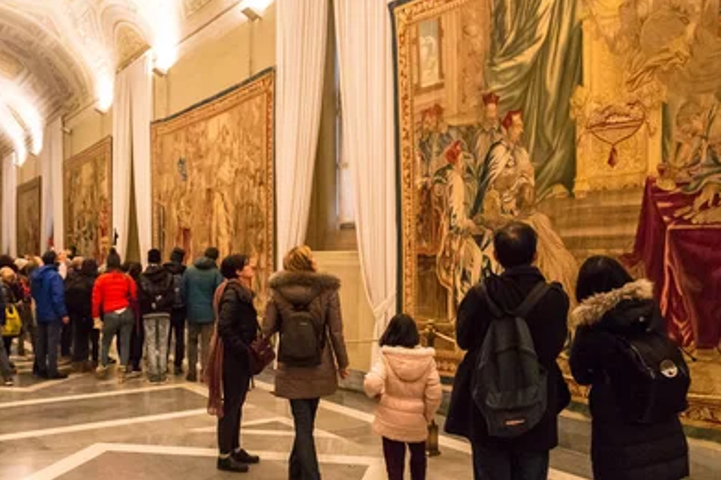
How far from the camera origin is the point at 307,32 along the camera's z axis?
9.73 metres

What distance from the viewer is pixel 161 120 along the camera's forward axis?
1449 centimetres

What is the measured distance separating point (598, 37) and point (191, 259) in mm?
9104

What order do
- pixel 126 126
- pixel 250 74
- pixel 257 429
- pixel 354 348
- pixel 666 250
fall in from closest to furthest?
pixel 666 250 → pixel 257 429 → pixel 354 348 → pixel 250 74 → pixel 126 126

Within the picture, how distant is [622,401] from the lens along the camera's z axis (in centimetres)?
338

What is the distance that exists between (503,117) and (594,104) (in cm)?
98

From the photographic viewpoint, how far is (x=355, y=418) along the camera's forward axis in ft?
24.6

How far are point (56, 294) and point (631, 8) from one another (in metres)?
7.56

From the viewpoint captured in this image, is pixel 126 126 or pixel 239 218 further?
pixel 126 126

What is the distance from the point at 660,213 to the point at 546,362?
9.50ft

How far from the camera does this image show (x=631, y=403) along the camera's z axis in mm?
3356

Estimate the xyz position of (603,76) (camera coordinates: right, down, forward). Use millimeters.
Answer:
(1917, -1293, 6145)

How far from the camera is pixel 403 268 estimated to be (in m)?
8.27

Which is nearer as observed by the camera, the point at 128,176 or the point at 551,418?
the point at 551,418

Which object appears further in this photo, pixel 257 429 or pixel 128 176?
pixel 128 176

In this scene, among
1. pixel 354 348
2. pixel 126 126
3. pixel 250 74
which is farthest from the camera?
pixel 126 126

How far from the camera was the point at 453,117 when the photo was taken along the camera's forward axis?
7.56 metres

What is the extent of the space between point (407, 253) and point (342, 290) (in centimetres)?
124

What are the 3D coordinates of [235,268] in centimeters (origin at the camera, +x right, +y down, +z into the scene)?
(-93, 21, 544)

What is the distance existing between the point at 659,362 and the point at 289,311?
90.2 inches

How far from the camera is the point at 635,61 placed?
592 cm

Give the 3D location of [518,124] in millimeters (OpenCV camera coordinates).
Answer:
(1404, -1029, 6851)

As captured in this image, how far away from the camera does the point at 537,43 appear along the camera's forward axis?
667cm
